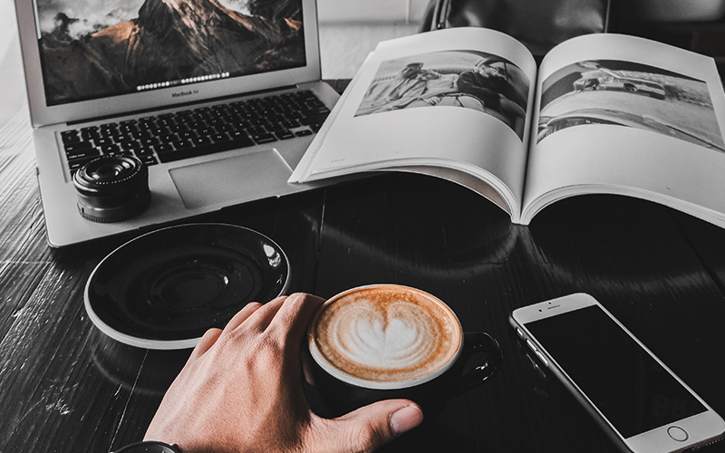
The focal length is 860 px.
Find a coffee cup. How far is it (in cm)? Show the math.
Location: (394, 350)
Edges: (307, 344), (501, 359)
Apparent size = √((501 - 307)² + (359 - 344)²) = 195 px
Real size ≈ 11.0 cm
Distance = focal length × real size / apparent size = 860 × 11.0 / 195 = 48.5 cm
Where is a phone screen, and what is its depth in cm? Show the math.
Location: (614, 371)
Edges: (546, 318), (678, 419)
Apparent size = √((678 - 546)² + (419 - 318)²) = 166 px
Real size ≈ 10.3 cm
Distance = focal length × real size / apparent size = 860 × 10.3 / 166 = 53.4 cm
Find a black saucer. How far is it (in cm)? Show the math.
Location: (183, 284)
Edges: (87, 309), (285, 256)
Apparent size = √((285 - 87)² + (309 - 256)²) = 205 px
Real size ≈ 14.2 cm
Distance = focal length × real size / apparent size = 860 × 14.2 / 205 = 59.6 cm
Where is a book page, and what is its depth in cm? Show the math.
Location: (433, 111)
Edges: (315, 137), (531, 93)
Apparent size = √((531 - 315)² + (137 - 93)²) = 220 px
Real size ≈ 19.4 cm
Distance = focal length × real size / apparent size = 860 × 19.4 / 220 = 75.8 cm
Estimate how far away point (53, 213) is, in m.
0.679
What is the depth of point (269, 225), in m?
0.691
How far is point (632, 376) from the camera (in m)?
0.531
